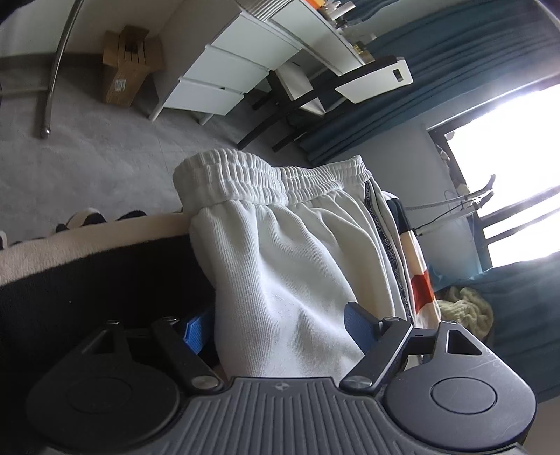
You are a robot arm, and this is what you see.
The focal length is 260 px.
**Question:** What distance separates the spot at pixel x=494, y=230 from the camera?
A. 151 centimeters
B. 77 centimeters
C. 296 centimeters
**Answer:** A

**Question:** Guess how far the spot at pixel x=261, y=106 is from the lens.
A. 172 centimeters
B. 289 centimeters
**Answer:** A

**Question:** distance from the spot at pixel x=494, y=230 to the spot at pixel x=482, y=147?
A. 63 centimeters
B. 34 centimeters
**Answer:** A

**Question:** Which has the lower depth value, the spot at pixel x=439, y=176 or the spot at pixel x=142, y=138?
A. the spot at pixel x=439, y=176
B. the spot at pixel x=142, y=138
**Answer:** B

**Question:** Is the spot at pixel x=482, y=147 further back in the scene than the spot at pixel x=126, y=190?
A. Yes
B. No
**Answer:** A

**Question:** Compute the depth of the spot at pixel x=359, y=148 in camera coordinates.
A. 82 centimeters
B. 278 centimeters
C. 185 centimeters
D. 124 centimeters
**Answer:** C

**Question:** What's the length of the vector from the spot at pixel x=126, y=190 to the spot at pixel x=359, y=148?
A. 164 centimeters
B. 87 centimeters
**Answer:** A

